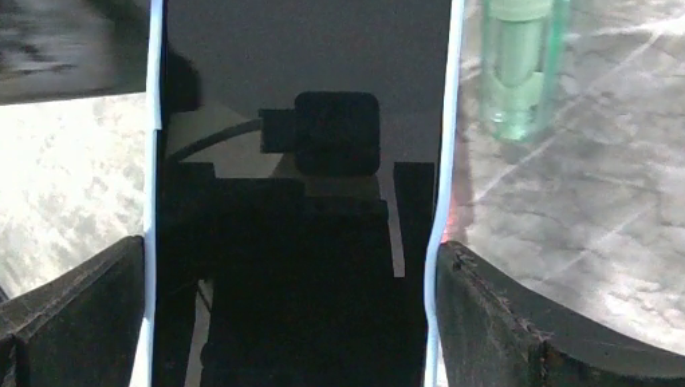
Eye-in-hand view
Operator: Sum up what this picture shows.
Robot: It shows a shiny black phone-like object between two black gripper fingers, above a mottled grey surface with a translucent green item on it.
Operator: Find the difference in distance from the camera, the point at (614, 304) versus the point at (203, 248).
Robot: 4.0 cm.
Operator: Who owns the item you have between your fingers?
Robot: I can't tell who owns it from a photo.
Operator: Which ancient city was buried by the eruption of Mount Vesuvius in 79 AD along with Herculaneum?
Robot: Pompeii was buried in that eruption.
Operator: Seen from the camera, which is farther off, the point at (665, 320) or the point at (240, 201)?
Robot: The point at (665, 320).
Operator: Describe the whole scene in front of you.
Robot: My two black gripper fingers are on either side of a flat, glossy black object with pale edges, which looks like a phone, and its shiny face shows a dark reflection. Behind it is a mottled grey and white surface with a see-through green tube-like item at the upper right. Part of something dark is visible at the upper left.
